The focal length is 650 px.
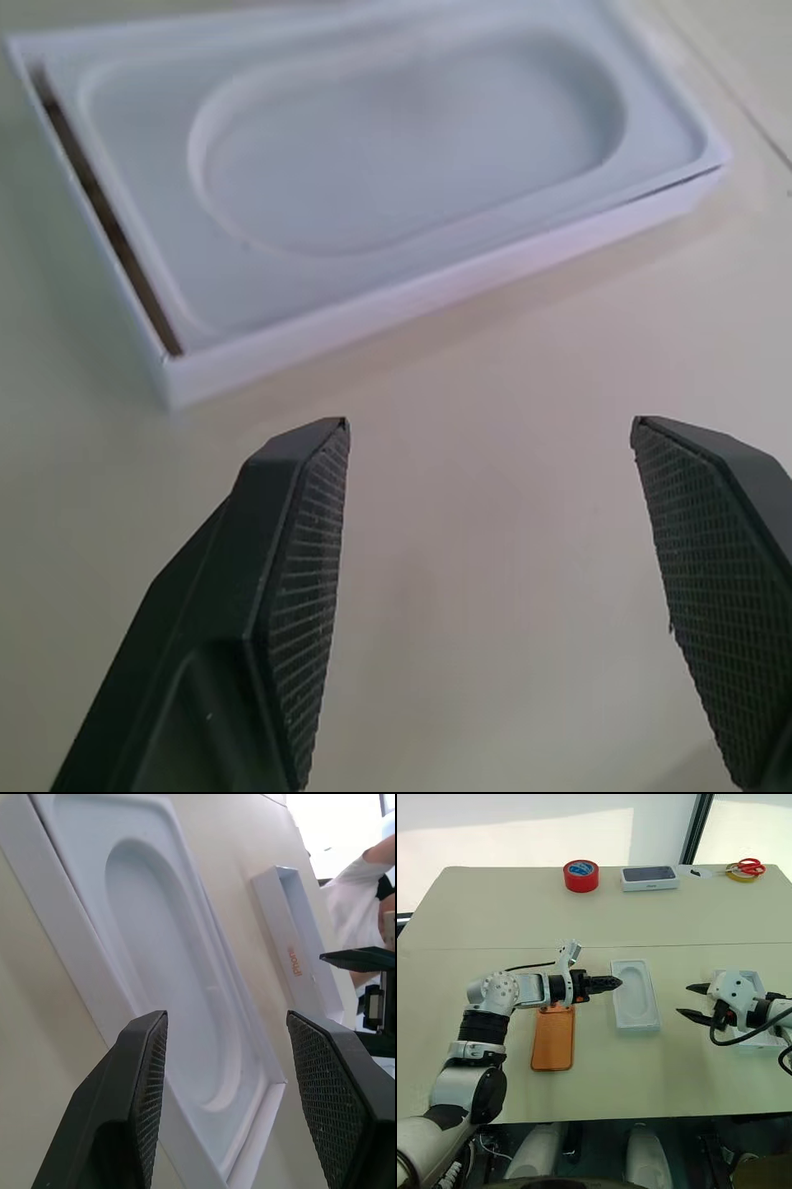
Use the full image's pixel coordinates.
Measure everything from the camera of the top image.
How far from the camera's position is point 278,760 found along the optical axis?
0.066m

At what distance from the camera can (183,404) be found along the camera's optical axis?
157 mm

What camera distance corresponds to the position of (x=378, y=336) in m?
0.178

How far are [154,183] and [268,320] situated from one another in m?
0.049

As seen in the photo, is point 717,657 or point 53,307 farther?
point 53,307

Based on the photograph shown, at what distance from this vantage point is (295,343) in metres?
0.164

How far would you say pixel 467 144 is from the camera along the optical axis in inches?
8.19

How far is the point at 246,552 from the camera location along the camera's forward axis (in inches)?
2.61

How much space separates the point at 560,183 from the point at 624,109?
4.4cm

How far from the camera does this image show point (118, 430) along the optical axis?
15.1 cm

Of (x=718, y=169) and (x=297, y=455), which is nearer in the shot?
(x=297, y=455)

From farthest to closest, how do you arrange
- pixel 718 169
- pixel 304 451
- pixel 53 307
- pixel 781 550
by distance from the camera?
pixel 718 169 > pixel 53 307 > pixel 304 451 > pixel 781 550

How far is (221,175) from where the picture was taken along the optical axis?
18.5cm

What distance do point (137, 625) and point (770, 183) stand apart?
285mm

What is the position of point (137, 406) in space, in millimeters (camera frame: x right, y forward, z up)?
(-60, 155, -3)

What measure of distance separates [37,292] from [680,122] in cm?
20.6

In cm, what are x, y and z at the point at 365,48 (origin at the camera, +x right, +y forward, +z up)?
(-1.0, 20.9, 11.2)

